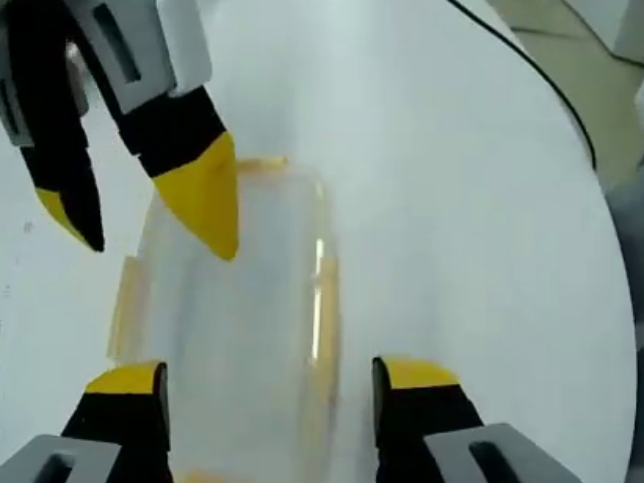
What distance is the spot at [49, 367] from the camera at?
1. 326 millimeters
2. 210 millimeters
2.
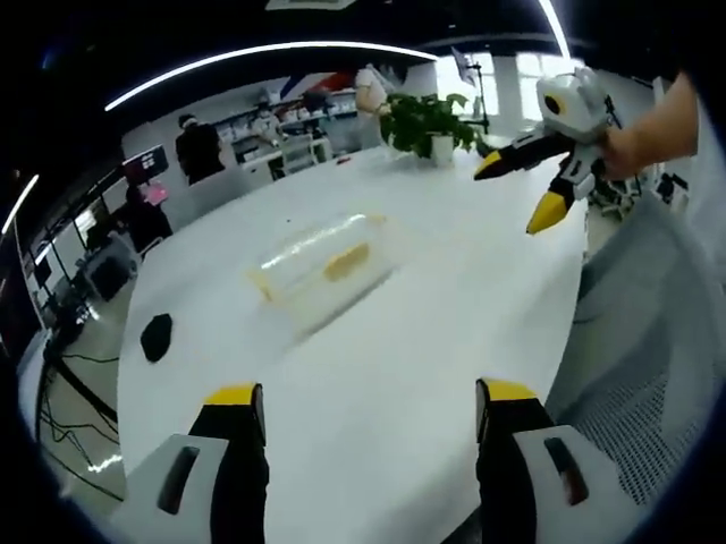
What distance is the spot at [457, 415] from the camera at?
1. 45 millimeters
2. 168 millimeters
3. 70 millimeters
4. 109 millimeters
2.
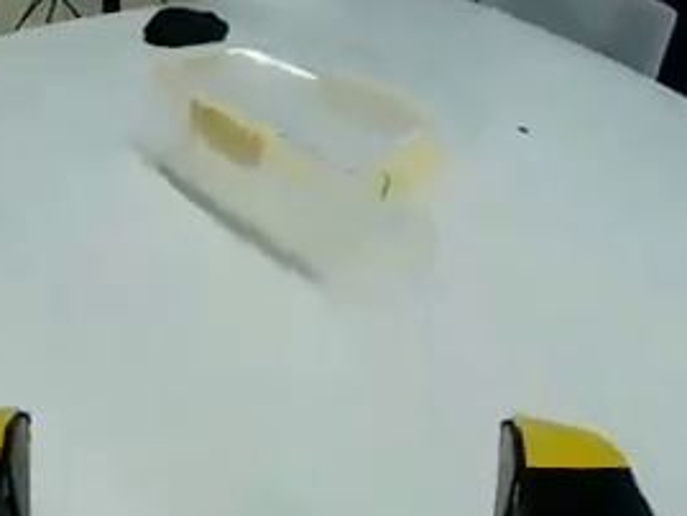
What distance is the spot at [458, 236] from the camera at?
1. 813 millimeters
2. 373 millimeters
2.
